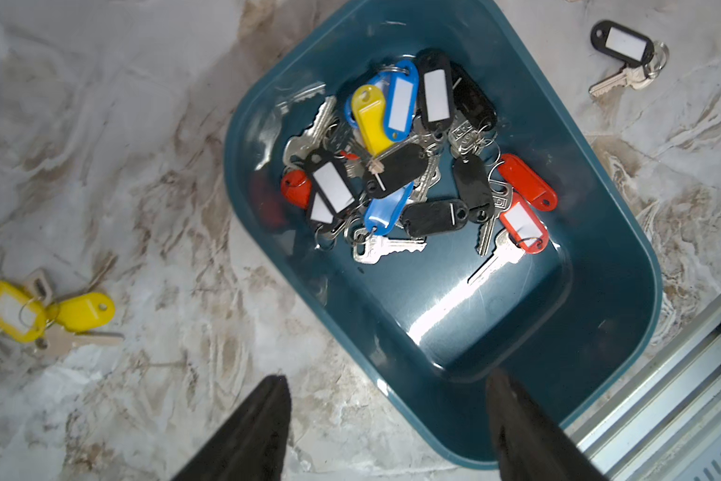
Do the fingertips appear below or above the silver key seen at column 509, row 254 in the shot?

below

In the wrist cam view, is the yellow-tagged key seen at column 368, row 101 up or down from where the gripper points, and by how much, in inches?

up 2.2 inches

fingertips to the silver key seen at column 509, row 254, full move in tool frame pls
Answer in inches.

right 3.5 inches; down 1.9 inches; forward 5.3 inches

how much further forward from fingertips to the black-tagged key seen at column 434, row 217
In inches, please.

5.3 inches

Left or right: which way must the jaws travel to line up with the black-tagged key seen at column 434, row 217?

right

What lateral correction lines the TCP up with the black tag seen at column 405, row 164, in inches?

right 0.4 inches

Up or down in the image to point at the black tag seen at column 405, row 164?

up

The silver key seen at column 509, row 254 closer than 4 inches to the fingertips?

no

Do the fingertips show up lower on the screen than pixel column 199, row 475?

no

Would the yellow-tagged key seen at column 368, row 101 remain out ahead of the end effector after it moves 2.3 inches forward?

yes

